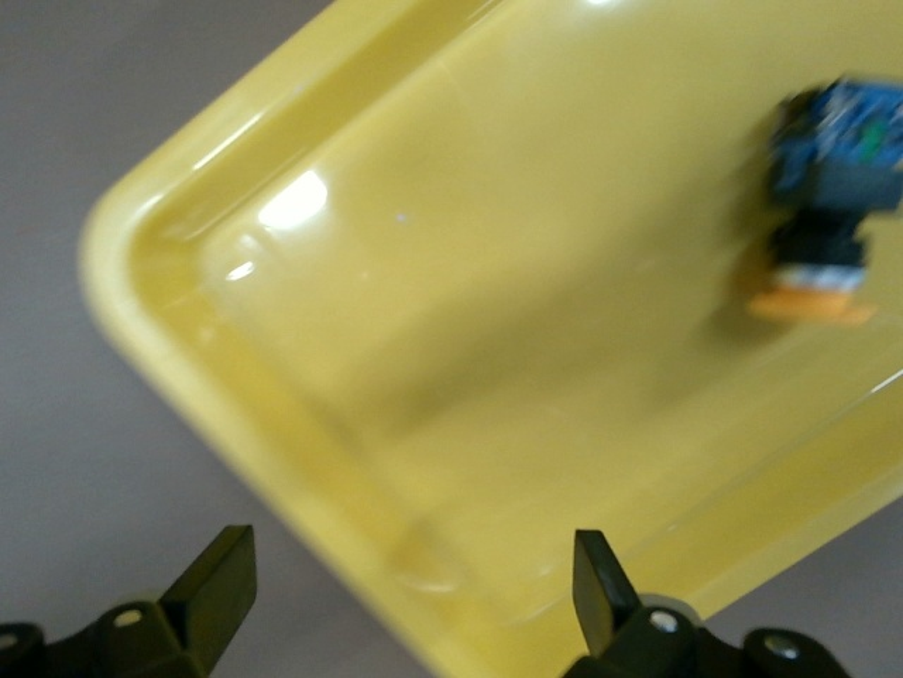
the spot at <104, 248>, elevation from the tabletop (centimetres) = 3
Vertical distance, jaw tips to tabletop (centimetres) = 7
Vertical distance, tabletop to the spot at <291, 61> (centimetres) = 3
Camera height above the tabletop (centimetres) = 21
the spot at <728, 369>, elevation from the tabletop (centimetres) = 0
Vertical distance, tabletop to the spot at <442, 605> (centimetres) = 2
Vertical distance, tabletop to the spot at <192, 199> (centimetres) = 2
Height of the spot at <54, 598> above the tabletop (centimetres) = 0
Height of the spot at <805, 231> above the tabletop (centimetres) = 2
